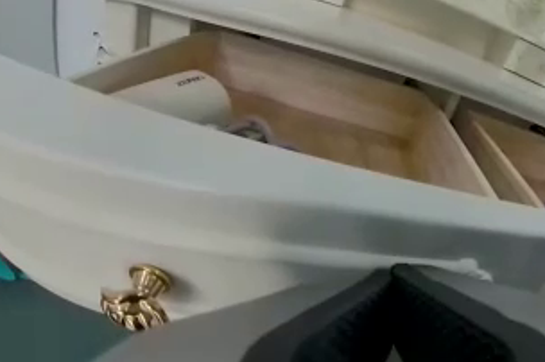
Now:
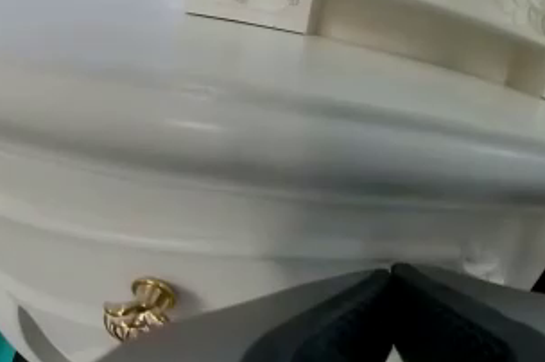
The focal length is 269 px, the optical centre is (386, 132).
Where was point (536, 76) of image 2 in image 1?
[502, 52]
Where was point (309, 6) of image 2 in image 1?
out of view
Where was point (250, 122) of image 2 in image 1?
[338, 31]
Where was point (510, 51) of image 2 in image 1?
[488, 33]
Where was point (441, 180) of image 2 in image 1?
[388, 56]
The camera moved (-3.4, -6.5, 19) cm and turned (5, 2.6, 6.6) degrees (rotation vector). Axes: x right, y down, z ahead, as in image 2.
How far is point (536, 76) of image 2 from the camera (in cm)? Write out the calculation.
In image 1: (502, 52)
Lens distortion: too large to triangulate
Depth ≈ 42.4 cm
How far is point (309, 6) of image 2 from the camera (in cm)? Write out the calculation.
In image 1: out of view, so can't triangulate
Depth ≈ 30.8 cm
